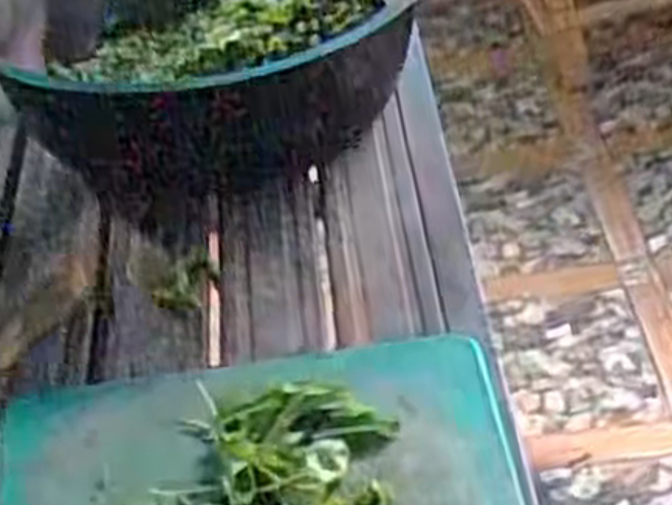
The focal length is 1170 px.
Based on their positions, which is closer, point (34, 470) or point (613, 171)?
point (34, 470)

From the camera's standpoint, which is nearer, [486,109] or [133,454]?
[133,454]

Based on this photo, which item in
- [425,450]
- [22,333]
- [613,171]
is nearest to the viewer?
[425,450]

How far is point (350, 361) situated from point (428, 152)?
0.842 feet

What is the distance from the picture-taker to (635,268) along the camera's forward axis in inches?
88.05

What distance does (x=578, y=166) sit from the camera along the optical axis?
256.0cm

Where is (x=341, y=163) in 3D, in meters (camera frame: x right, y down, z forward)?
(0.004, -0.066, 0.882)

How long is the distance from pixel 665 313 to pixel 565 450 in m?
0.41

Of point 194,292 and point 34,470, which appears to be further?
point 194,292

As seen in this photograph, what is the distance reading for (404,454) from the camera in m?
0.65

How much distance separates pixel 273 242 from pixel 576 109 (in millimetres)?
2044

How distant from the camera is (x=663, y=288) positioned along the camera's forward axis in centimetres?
218.5

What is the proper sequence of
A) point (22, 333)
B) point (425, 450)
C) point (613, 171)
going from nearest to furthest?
point (425, 450) < point (22, 333) < point (613, 171)

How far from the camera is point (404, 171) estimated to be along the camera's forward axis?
900 millimetres

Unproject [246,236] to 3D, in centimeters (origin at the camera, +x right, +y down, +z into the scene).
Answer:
(-6.4, -1.1, 83.7)

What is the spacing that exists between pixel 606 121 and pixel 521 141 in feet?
0.69

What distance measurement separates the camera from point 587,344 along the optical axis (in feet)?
6.79

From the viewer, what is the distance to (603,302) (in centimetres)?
216.7

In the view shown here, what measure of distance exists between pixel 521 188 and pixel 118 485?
6.353ft

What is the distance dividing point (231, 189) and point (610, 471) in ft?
3.91

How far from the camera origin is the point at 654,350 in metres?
2.05

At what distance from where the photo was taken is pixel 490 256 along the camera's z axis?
230.0 centimetres

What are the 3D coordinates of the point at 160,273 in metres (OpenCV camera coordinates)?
(-0.123, 0.015, 0.817)
